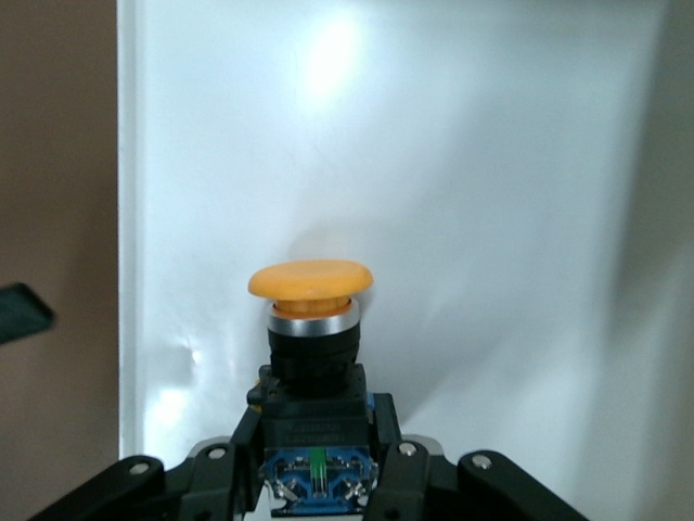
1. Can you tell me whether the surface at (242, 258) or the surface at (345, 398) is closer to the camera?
the surface at (345, 398)
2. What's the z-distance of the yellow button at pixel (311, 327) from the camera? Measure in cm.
about 12.6 cm
